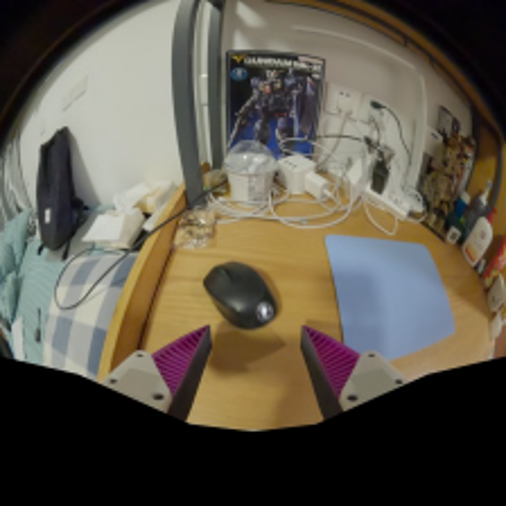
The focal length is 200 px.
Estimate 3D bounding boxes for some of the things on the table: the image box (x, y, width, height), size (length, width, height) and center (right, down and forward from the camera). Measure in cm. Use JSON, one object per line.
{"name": "black computer mouse", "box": [203, 262, 73, 68], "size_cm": [8.4, 5.9, 3.7], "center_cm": [-1.6, 5.2, 22.4]}
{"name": "clear plastic bag", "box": [174, 208, 43, 40], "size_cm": [7.0, 6.1, 2.5], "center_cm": [-9.0, -3.6, 30.5]}

